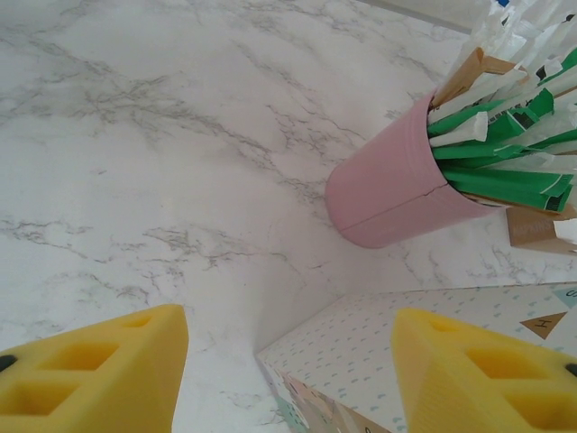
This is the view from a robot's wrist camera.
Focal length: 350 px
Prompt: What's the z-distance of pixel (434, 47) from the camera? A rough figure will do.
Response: 50 cm

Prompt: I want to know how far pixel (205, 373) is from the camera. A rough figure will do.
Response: 30 cm

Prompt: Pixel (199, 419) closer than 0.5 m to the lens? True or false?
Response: true

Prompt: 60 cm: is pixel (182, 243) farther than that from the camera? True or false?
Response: false

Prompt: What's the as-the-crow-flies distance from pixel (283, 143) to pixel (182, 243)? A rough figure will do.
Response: 15 cm

